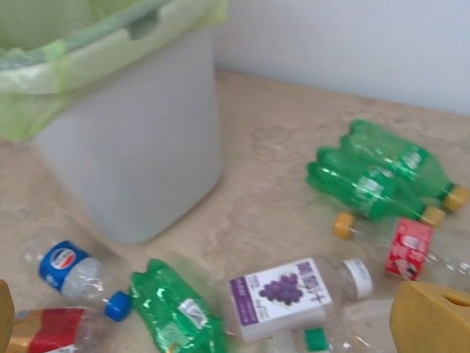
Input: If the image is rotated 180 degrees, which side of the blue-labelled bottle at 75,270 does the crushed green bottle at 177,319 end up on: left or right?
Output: left
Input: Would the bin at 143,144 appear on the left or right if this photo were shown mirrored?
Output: right
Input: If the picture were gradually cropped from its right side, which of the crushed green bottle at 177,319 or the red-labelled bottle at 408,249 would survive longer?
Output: the crushed green bottle
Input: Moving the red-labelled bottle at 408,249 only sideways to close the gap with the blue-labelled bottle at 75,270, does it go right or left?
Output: left
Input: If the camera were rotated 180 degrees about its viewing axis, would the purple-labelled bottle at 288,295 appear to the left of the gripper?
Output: yes
